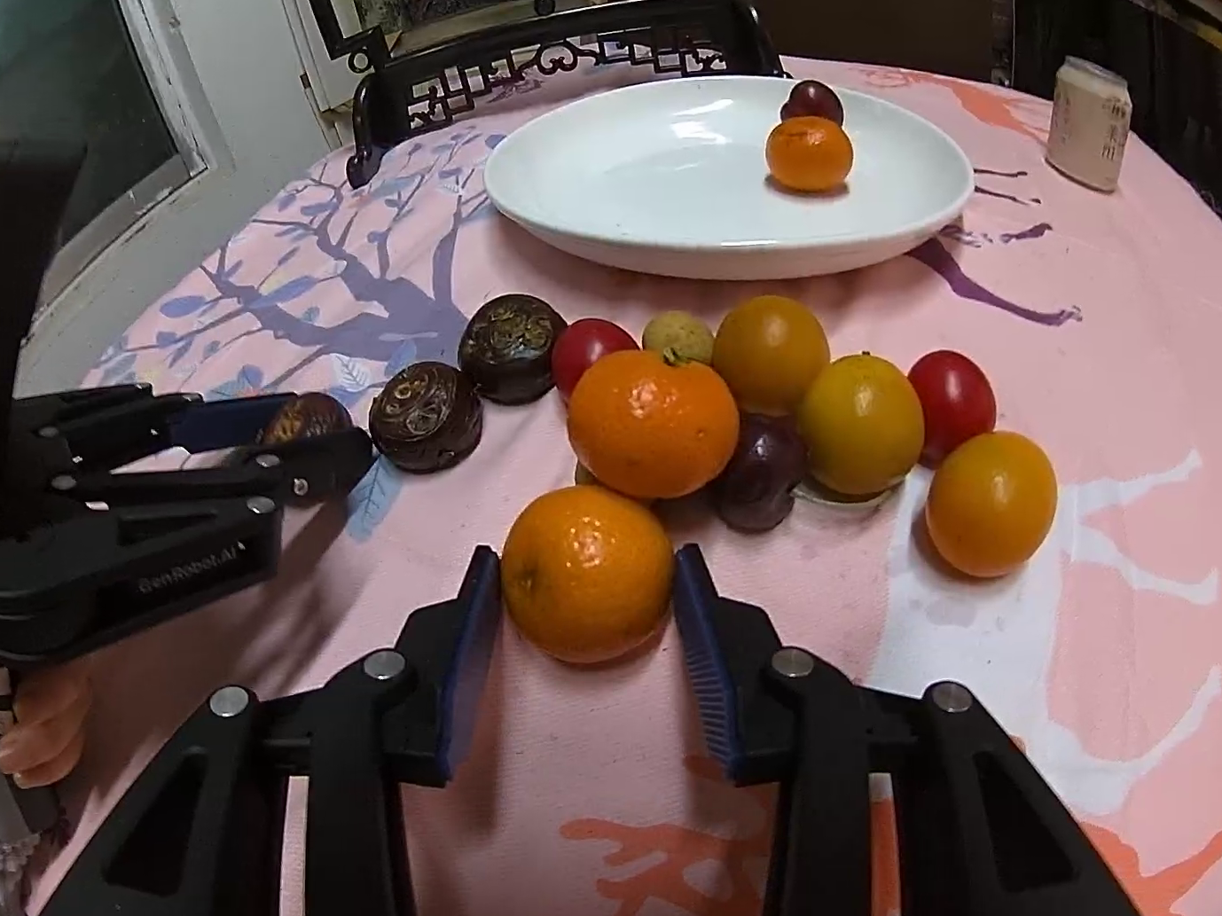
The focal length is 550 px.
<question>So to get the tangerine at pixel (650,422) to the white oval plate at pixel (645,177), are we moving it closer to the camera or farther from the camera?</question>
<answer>farther</answer>
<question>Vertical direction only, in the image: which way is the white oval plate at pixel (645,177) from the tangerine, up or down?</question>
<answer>up</answer>
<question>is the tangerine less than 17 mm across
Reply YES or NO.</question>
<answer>NO</answer>
